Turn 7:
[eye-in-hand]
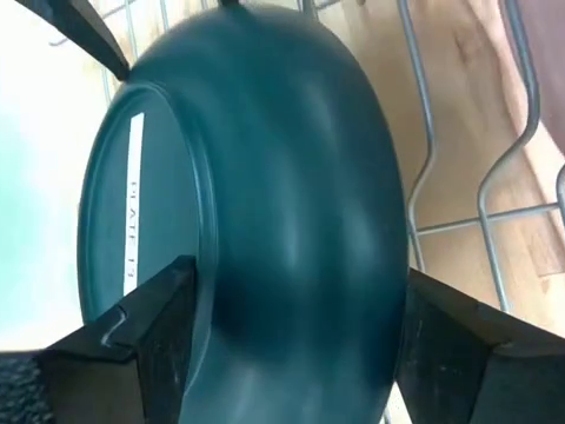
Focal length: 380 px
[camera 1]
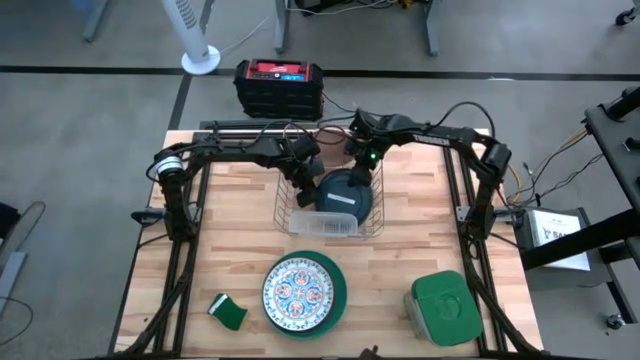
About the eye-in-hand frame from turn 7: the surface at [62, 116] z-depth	11 inches
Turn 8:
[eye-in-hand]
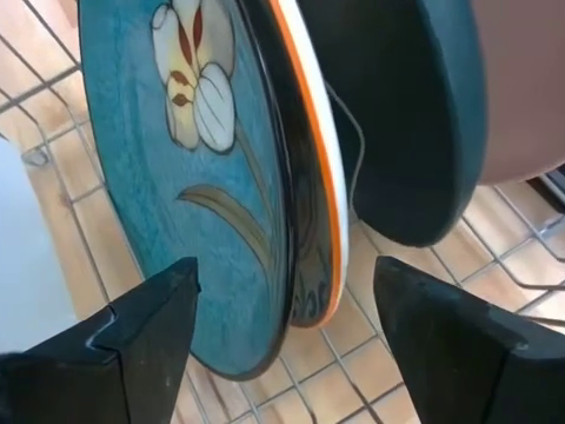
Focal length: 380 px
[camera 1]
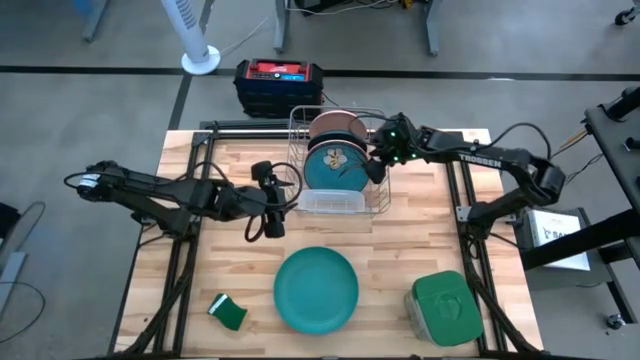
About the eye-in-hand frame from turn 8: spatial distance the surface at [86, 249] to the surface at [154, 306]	9 inches
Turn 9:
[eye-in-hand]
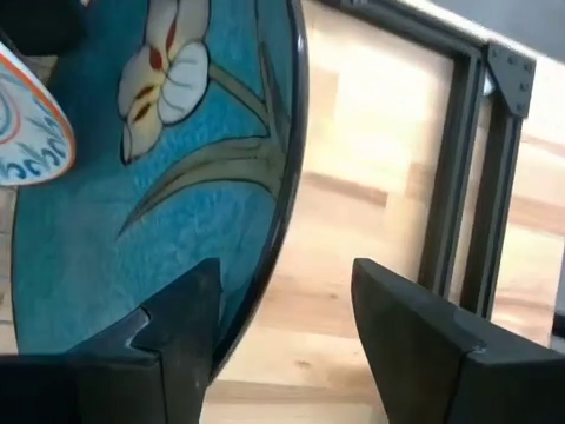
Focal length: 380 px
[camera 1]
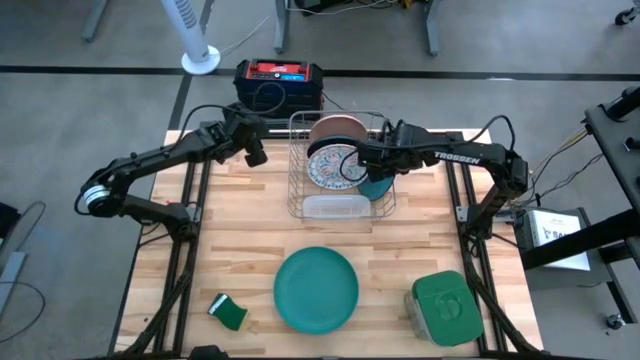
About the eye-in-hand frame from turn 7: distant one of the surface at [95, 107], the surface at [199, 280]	the surface at [95, 107]
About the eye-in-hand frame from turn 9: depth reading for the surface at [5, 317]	10 inches
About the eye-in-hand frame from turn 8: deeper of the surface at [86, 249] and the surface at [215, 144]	the surface at [86, 249]
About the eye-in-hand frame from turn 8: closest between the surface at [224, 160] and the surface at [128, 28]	the surface at [224, 160]
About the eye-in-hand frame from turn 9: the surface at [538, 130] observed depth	16 inches
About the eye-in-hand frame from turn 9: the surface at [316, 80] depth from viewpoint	13 inches
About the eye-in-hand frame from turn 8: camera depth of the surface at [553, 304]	9 inches
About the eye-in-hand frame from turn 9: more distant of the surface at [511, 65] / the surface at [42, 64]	the surface at [511, 65]
